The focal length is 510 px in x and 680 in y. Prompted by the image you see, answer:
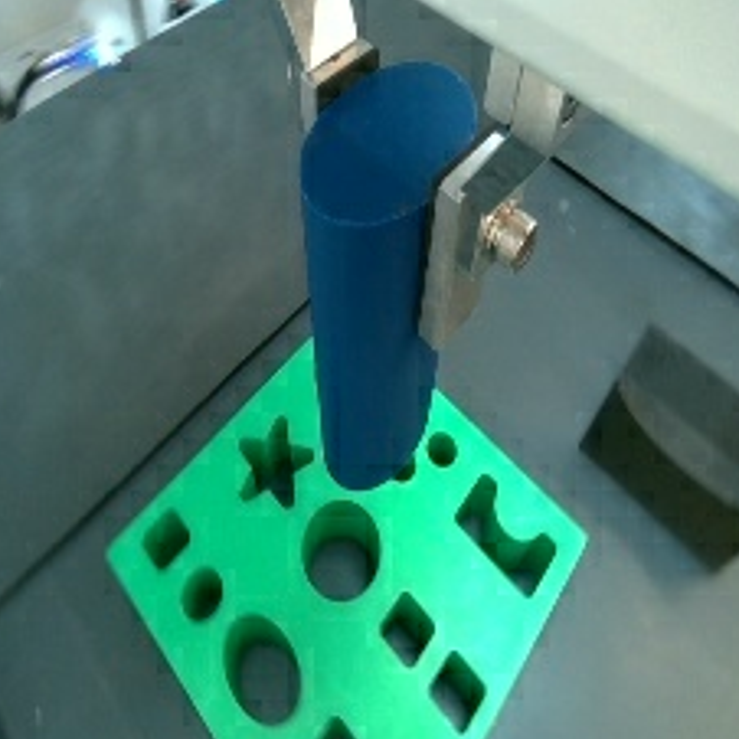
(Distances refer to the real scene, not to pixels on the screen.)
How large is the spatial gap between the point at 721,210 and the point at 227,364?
542 mm

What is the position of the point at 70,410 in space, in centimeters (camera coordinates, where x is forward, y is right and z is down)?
(37.3, -22.2, 2.3)

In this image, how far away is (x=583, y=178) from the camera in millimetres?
589

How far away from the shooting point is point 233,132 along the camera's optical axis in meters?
0.433

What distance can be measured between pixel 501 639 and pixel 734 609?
19.8cm

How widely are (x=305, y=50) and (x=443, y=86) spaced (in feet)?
0.118

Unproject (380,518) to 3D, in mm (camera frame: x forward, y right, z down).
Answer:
(353, 8, 76)

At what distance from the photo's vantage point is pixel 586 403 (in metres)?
0.460

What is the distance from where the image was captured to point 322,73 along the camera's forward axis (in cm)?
12.7

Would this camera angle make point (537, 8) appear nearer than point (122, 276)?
Yes

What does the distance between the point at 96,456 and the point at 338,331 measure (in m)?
0.331

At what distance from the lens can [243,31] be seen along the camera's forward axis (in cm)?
43.0

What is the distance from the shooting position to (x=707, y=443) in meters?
0.429

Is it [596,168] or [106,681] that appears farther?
[596,168]

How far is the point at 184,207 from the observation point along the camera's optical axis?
0.414 meters

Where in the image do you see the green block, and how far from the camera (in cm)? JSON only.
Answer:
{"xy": [541, 613], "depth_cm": 32.8}

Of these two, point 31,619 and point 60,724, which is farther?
point 31,619

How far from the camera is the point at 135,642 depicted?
35.8cm
